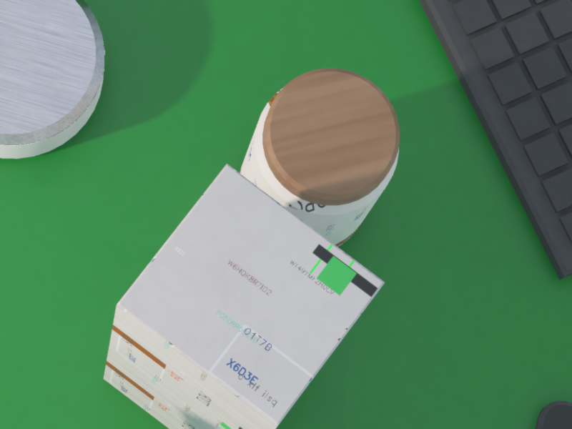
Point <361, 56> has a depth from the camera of 102.8 cm.
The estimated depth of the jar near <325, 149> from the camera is 89.6 cm.
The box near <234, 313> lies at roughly 79.1 cm from the camera.
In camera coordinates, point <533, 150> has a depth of 100.9 cm.
